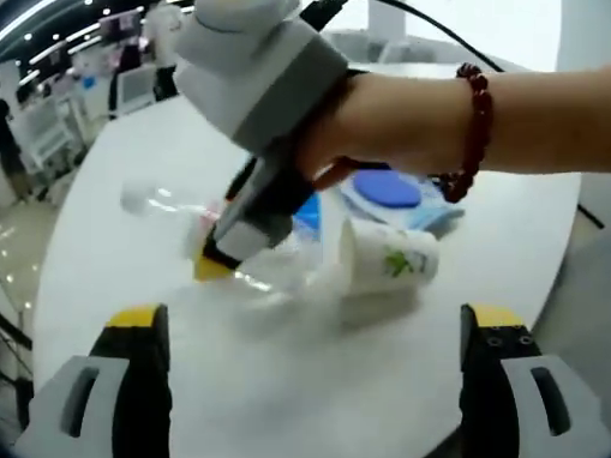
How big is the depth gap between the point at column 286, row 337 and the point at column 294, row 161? 0.095 metres
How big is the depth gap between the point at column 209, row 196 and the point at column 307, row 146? 0.244 metres
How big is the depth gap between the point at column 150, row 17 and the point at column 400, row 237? 1.222 metres
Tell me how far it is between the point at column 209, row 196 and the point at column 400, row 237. 0.270 metres
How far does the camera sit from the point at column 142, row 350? 0.069 metres
